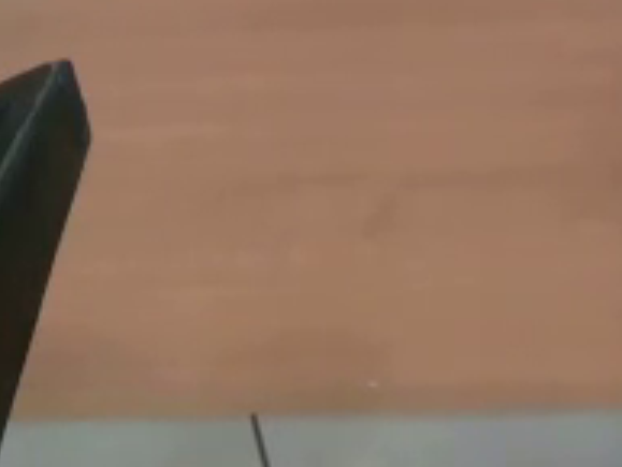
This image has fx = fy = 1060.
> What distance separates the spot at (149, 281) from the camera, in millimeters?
444
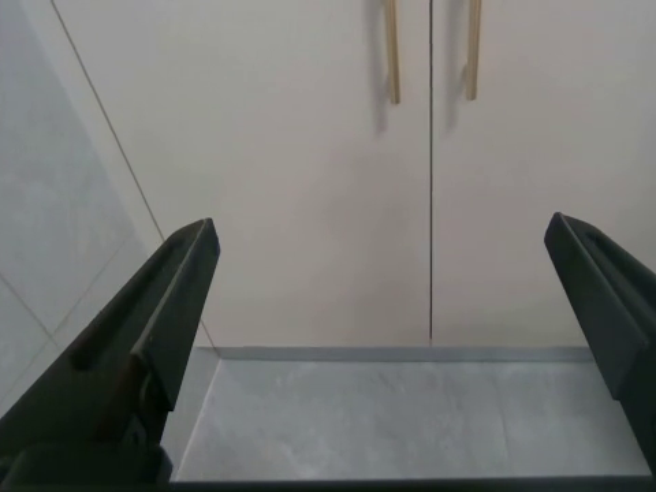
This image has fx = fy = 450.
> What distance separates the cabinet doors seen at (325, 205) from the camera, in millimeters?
629
